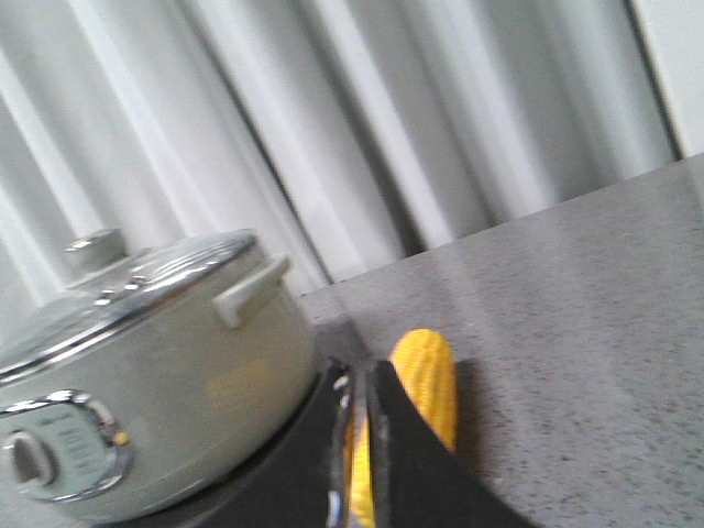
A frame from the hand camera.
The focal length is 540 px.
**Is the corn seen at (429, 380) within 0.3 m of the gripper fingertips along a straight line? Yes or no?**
Yes

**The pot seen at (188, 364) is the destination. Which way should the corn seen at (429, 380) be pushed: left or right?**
Left

